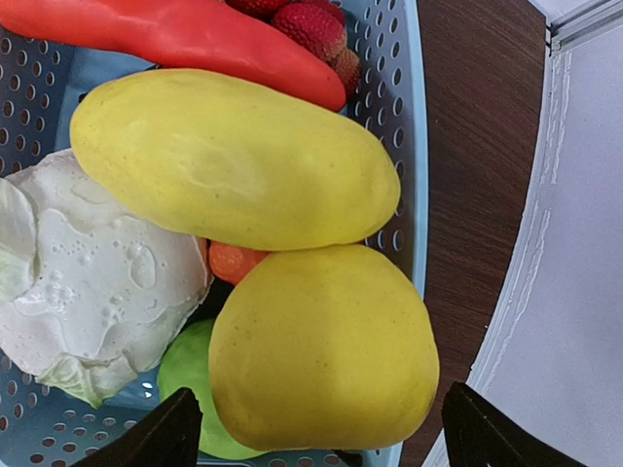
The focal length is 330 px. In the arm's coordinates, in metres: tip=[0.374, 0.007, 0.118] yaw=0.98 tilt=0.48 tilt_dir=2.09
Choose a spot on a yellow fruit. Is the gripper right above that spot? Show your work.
Yellow fruit: pixel (325, 362)
Going straight down, the gripper lands at: (321, 407)
Error right in the picture ≈ -0.002 m
Error up in the picture ≈ 0.021 m
Picture right, in the arm's axes = (cos(yaw), sin(yaw)) = (cos(0.98), sin(0.98)) = (0.557, 0.830)
Picture up, in the arm's axes = (-sin(yaw), cos(yaw)) = (-0.830, 0.557)
Move = error right × picture right + error up × picture up = -0.002 × (0.557, 0.830) + 0.021 × (-0.830, 0.557) = (-0.019, 0.010) m
New position = tip + move = (0.374, 0.007) + (-0.019, 0.010) = (0.355, 0.017) m
Distance to move = √((-0.019)² + 0.010²) = 0.021 m
Lined up (within 0.02 m)? 0.021 ≥ 0.02, so no
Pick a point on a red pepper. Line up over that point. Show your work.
Red pepper: pixel (204, 34)
Going straight down, the gripper lands at: (321, 407)
Error right in the picture ≈ -0.037 m
Error up in the picture ≈ 0.123 m
Picture right, in the arm's axes = (cos(yaw), sin(yaw)) = (cos(0.98), sin(0.98)) = (0.557, 0.830)
Picture up, in the arm's axes = (-sin(yaw), cos(yaw)) = (-0.830, 0.557)
Move = error right × picture right + error up × picture up = -0.037 × (0.557, 0.830) + 0.123 × (-0.830, 0.557) = (-0.123, 0.038) m
New position = tip + move = (0.374, 0.007) + (-0.123, 0.038) = (0.251, 0.045) m
Distance to move = √((-0.123)² + 0.038²) = 0.129 m
Lined up to begin with (within 0.02 m)? 0.129 ≥ 0.02, so no
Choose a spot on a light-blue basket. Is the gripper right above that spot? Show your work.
Light-blue basket: pixel (392, 75)
Going straight down, the gripper lands at: (321, 407)
Error right in the picture ≈ 0.045 m
Error up in the picture ≈ 0.127 m
Picture right, in the arm's axes = (cos(yaw), sin(yaw)) = (cos(0.98), sin(0.98)) = (0.557, 0.830)
Picture up, in the arm's axes = (-sin(yaw), cos(yaw)) = (-0.830, 0.557)
Move = error right × picture right + error up × picture up = 0.045 × (0.557, 0.830) + 0.127 × (-0.830, 0.557) = (-0.080, 0.108) m
New position = tip + move = (0.374, 0.007) + (-0.080, 0.108) = (0.294, 0.115) m
Distance to move = √((-0.080)² + 0.108²) = 0.134 m
Lined up (within 0.02 m)? 0.134 ≥ 0.02, so no
